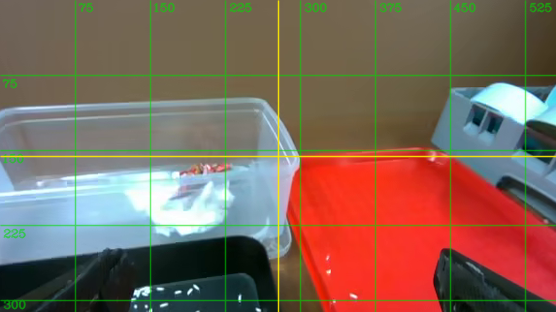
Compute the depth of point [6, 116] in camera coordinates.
The camera is 14.0 inches from point [6, 116].
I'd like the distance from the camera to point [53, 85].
That's 20.3 inches.
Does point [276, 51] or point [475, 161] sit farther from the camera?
I'd go with point [276, 51].
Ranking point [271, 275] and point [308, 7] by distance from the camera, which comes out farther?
That would be point [308, 7].
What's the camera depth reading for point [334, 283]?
The depth is 11.7 inches.
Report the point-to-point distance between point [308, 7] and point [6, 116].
My estimate is 18.3 inches.
